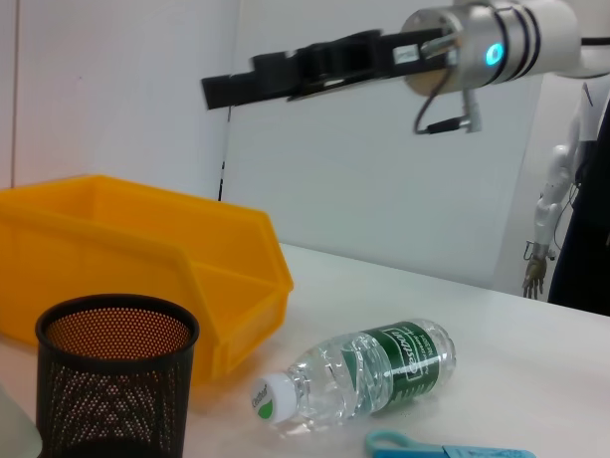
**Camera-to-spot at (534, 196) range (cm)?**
237.4 centimeters.

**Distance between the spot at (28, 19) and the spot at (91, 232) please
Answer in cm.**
Looks like 18.0 centimeters.

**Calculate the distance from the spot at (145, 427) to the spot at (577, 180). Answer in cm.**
206.1 centimeters

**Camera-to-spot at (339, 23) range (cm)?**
That's 79.8 centimeters.

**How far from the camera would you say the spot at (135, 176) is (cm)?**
Its depth is about 67.3 centimeters.

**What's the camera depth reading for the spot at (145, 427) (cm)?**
Approximately 30.8 centimeters.

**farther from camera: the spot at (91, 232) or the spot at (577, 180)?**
The spot at (577, 180) is farther.

